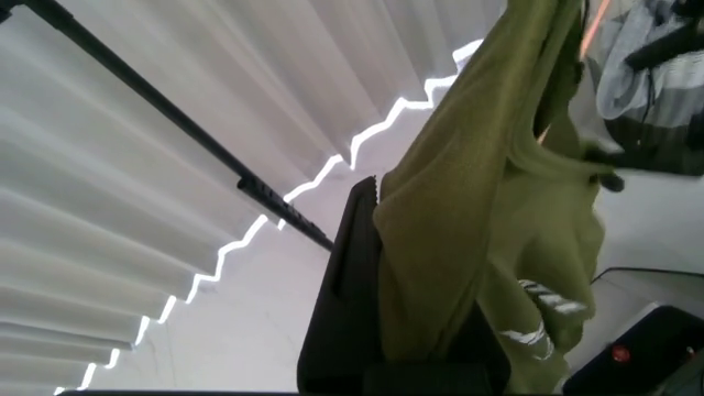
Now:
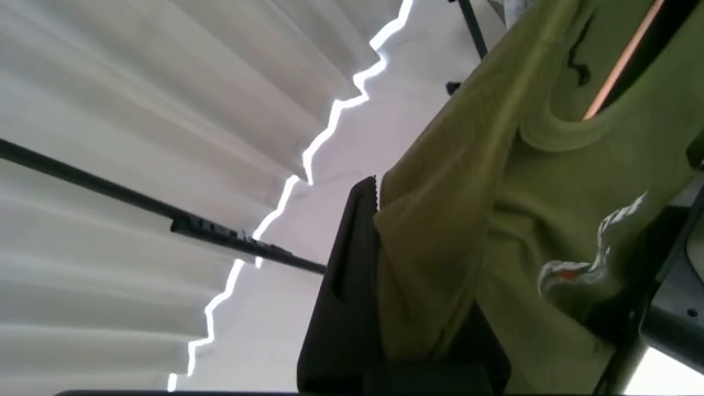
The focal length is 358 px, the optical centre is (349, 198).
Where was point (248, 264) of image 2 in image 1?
[270, 223]
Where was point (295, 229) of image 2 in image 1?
[323, 205]
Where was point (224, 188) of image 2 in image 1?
[273, 148]
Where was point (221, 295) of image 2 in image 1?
[237, 242]
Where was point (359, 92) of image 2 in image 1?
[425, 98]
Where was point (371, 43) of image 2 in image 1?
[454, 54]
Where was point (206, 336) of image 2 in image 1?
[213, 274]
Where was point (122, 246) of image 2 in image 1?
[169, 172]
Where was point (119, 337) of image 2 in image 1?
[140, 249]
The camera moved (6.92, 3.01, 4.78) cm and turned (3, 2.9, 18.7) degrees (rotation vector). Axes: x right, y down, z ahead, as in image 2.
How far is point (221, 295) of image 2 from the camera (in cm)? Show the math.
In image 1: (237, 242)
Lens distortion: small
Without the rotation = (237, 242) rotated by (-3, -2.9, -18.7) degrees = (240, 299)
Parallax in x = 240 - 221 = 19 px
Pixels from centre = 240 - 349 = -109 px
Depth = (focal length * move right - pixels from centre * move ahead) / parallax = (358 * 6.92 - (-109) * 4.78) / 19 = (2477.36 - (-521.02)) / 19 = 2998.38 / 19 = 157.8 cm
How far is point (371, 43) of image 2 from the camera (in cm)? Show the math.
In image 1: (454, 54)
Lens distortion: small
Without the rotation = (454, 54) rotated by (-3, -2.9, -18.7) degrees = (386, 54)
Parallax in x = 386 - 371 = 15 px
Pixels from centre = 386 - 349 = 37 px
Depth = (focal length * move right - pixels from centre * move ahead) / parallax = (358 * 6.92 - 37 * 4.78) / 15 = (2477.36 - 176.86) / 15 = 2300.5 / 15 = 153.4 cm
